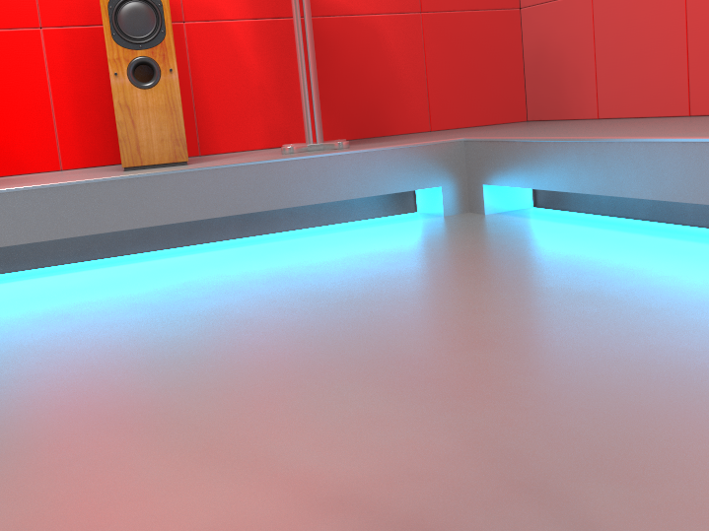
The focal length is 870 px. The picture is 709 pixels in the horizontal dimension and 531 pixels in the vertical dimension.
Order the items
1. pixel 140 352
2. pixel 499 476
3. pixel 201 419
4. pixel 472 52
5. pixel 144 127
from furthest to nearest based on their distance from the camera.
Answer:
1. pixel 472 52
2. pixel 144 127
3. pixel 140 352
4. pixel 201 419
5. pixel 499 476

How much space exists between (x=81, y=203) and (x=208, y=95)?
3.37 feet

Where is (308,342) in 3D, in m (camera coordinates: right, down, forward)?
(-0.08, 0.13, 1.51)

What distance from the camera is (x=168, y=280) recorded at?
2.22 metres

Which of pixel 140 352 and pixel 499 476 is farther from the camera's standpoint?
pixel 140 352

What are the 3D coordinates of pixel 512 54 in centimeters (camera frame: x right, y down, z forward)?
(70, -94, 384)

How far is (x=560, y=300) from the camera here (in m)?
1.62

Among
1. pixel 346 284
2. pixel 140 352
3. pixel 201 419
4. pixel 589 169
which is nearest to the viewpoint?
pixel 201 419

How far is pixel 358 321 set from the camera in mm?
1614

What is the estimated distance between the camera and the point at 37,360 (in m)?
1.57

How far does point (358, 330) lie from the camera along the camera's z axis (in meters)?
1.55

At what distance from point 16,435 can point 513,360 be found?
696 mm

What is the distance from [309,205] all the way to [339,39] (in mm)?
926

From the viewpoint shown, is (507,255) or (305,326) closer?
(305,326)

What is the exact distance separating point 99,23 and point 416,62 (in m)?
1.28

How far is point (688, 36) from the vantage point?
2.95 metres

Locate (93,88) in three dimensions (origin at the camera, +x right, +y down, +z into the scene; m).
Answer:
(-0.94, -0.64, 3.17)

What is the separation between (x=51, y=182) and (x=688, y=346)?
6.10 ft

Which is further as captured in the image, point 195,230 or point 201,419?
point 195,230

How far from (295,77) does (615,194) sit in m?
1.63

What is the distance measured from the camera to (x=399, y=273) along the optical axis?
2.02 metres

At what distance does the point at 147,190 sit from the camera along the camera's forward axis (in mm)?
2513

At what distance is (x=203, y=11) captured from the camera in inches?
129
